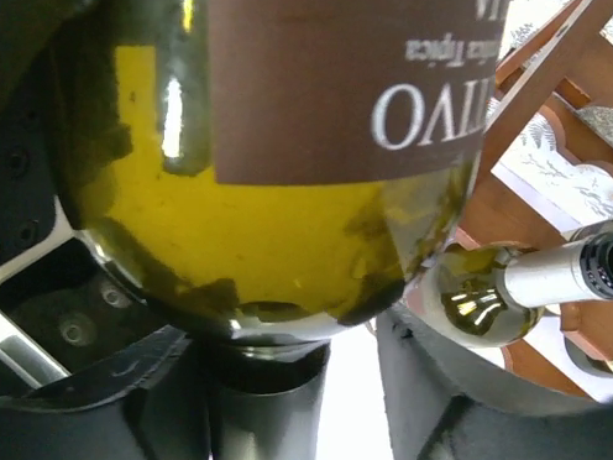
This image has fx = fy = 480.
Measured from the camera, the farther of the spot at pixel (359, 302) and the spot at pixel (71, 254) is the spot at pixel (71, 254).
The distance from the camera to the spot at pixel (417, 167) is 69 millimeters.
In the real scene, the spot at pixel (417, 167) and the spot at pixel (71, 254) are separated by 106 millimeters, point to point.
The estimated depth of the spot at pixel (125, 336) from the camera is 134 millimeters.
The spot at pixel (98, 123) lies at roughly 61 millimeters from the camera.
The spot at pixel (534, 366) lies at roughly 459 millimeters from the camera.
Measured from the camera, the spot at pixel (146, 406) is 69 millimeters away.
